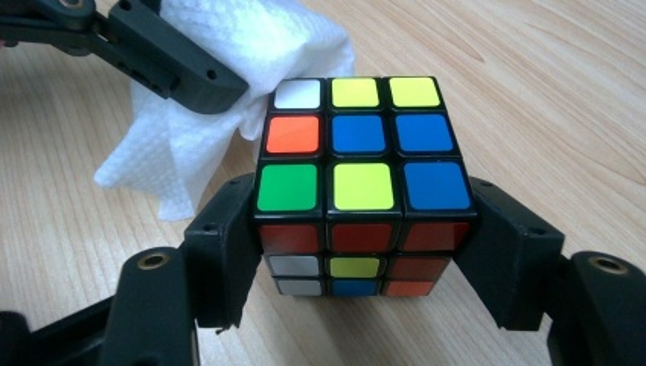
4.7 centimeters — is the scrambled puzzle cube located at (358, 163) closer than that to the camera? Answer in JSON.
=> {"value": false}
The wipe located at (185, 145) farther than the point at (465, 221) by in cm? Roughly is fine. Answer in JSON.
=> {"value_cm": 4}
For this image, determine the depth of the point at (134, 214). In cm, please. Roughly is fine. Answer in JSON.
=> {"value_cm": 15}
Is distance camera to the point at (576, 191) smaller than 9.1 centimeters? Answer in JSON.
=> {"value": false}
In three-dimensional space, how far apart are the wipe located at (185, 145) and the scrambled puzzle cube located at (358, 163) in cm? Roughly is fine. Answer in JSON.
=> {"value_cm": 7}
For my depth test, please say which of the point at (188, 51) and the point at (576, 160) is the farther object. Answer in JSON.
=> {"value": "point at (576, 160)"}
